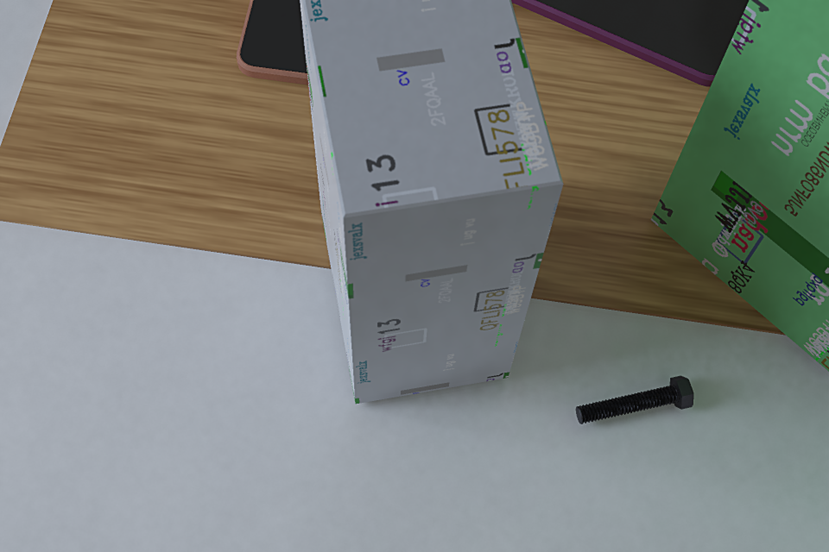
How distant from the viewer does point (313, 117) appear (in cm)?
42.1

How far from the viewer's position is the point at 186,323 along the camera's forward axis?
49.1 cm

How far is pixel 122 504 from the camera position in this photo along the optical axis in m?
0.457

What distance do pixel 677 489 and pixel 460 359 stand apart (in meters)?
0.106

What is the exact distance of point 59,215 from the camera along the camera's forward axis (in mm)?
510

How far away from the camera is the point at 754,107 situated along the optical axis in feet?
1.347

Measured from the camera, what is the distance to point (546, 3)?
55.8 centimetres

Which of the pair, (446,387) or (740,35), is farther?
(446,387)

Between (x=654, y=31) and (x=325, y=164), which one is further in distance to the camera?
(x=654, y=31)

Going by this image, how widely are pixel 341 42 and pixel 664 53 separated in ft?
0.799

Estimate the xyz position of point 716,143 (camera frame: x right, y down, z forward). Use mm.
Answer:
(117, -52, 442)

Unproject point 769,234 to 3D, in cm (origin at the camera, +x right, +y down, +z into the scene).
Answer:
(14.2, -1.7, 45.4)

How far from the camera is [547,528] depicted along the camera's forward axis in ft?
1.499

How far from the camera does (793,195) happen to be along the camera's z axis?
1.399 feet

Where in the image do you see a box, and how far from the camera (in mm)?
(428, 185), 331 mm

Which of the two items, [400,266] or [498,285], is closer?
[400,266]

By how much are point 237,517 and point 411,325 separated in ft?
0.378

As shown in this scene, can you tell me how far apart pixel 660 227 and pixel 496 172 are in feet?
0.655
